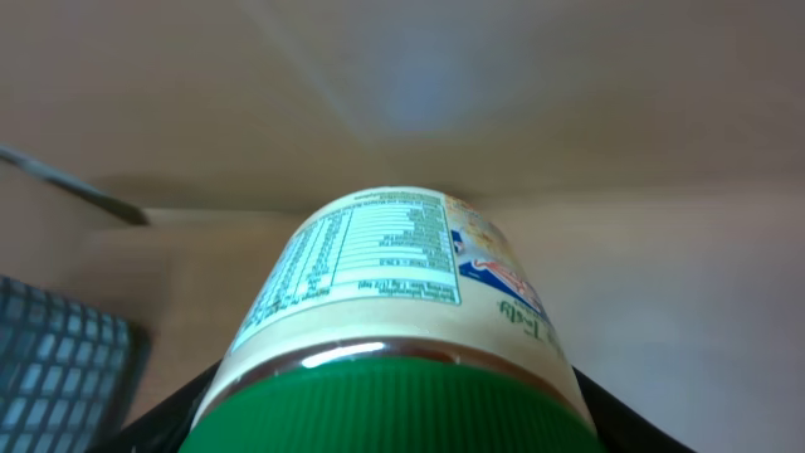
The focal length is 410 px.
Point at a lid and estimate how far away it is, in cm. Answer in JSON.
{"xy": [386, 404], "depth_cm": 4.9}
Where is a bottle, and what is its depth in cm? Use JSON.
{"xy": [395, 356], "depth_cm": 5.6}
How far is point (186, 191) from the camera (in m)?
0.644
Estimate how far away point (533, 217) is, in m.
0.441
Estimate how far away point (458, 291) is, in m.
0.069
